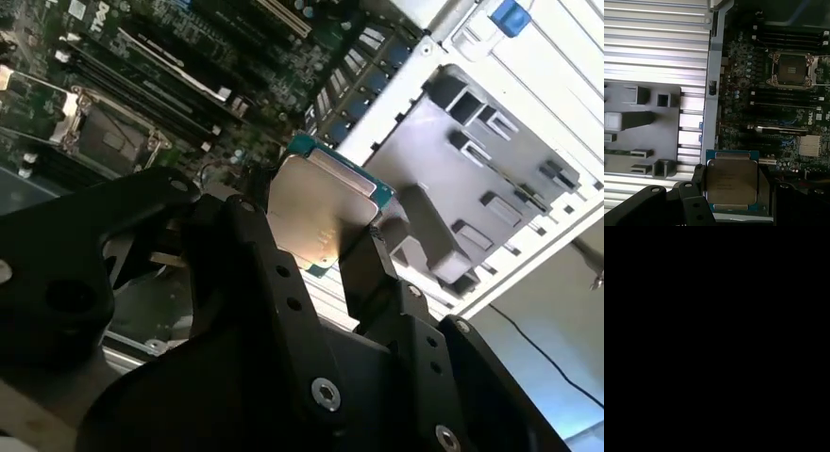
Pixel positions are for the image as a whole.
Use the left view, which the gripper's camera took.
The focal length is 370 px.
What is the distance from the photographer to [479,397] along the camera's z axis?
96 millimetres

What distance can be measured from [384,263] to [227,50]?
0.942 ft

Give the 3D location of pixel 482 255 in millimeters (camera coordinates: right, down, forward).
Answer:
(237, 40, 486)

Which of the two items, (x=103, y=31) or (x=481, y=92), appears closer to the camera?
(x=103, y=31)

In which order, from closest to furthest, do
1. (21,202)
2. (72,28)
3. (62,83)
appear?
(72,28) < (62,83) < (21,202)

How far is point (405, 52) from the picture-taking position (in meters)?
0.227

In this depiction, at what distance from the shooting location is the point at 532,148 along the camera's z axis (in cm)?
40.8

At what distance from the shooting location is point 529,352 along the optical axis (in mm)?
1897

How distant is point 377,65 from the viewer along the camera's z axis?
24.4 cm

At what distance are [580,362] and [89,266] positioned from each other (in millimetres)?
2522

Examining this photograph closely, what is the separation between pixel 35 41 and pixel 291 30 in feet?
0.758

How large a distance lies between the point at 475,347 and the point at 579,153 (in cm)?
43.4

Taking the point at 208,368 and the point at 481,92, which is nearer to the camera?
the point at 208,368

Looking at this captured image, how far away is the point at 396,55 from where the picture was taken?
0.766ft

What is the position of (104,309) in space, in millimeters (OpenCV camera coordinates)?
(-33, 14, 63)

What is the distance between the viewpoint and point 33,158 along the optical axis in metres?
0.374

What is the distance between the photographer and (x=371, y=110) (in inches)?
8.76

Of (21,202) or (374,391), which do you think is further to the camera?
(21,202)

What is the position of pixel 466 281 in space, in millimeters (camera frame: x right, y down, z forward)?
(210, 71, 472)

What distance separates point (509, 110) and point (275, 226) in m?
0.366

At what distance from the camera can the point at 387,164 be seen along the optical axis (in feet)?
1.373

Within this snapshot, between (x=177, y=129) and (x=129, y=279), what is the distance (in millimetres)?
313

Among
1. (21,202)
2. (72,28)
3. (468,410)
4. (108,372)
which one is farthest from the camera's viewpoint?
(21,202)
